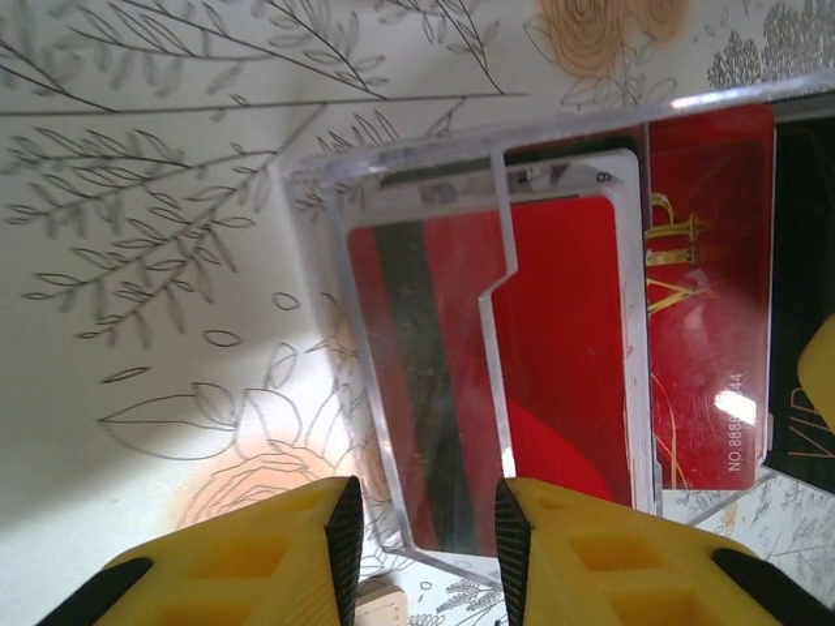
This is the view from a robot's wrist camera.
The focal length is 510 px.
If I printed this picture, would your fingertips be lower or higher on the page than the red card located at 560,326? lower
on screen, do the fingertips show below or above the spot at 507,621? above
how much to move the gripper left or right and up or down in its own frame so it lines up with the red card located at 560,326 right 2.5 cm, up 2.6 cm
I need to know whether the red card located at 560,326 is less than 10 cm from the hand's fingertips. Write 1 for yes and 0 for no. 1
